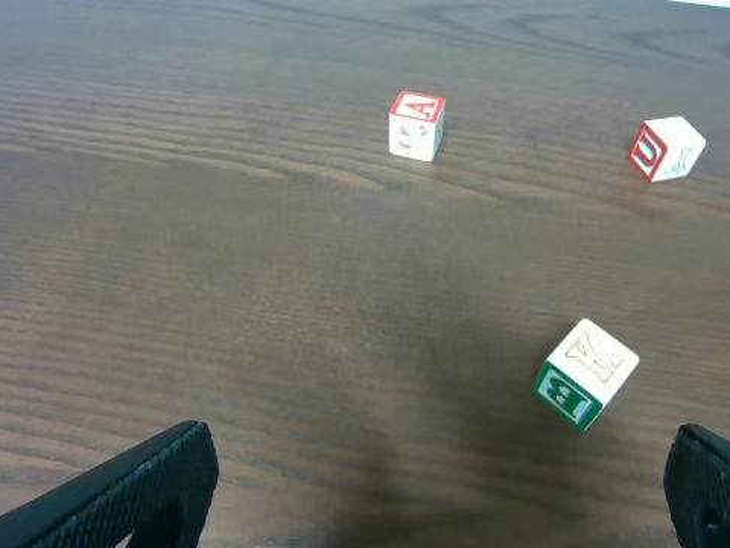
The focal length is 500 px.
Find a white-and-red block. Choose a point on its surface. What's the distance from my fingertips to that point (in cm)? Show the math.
Where the fingertips would meet: pixel (431, 449), depth ≈ 9.5 cm
White-and-red block: pixel (668, 145), depth ≈ 31.0 cm
Ahead = object depth − fingertip depth = 31.0 − 9.5 = 21.5 cm
Right of the fingertips ≈ 14.7 cm
Down from the fingertips ≈ -11.5 cm
Total distance = √(ahead² + right² + down²) = √(21.5² + 14.7² + (-11.5)²) = 28.5 cm
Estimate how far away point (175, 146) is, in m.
0.316
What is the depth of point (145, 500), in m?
0.074
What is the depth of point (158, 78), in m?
0.363
